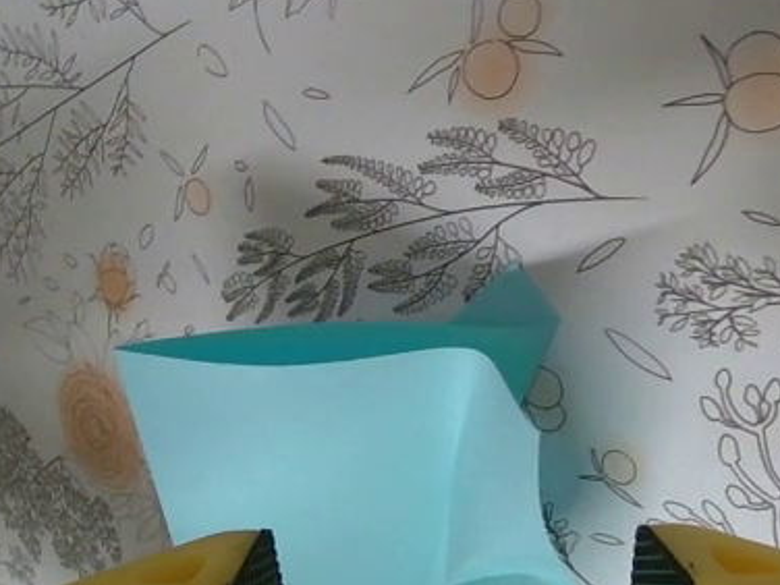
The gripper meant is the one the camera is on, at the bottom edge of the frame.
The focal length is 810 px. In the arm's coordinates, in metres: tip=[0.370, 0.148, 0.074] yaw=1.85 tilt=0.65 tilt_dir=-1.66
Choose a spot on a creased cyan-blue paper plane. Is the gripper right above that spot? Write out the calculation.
Creased cyan-blue paper plane: at (380, 442)
Where the gripper would land: (656, 392)
Gap right in the image: about -0.047 m
Gap up in the image: about -0.015 m
Image right, in the arm's axes = (cos(yaw), sin(yaw)) = (cos(1.85), sin(1.85)) = (-0.276, 0.961)
Image up, in the arm's axes = (-sin(yaw), cos(yaw)) = (-0.961, -0.276)
Move = gap right * image right + gap up * image up = -0.047 * (-0.276, 0.961) + (-0.015) * (-0.961, -0.276) = (0.027, -0.041) m
Goal = tip + move = (0.370, 0.148) + (0.027, -0.041) = (0.397, 0.107) m
Length of the move = sqrt(0.027^2 + (-0.041)^2) = 0.049 m
Lined up (within 0.02 m)? 0.049 >= 0.02, so no
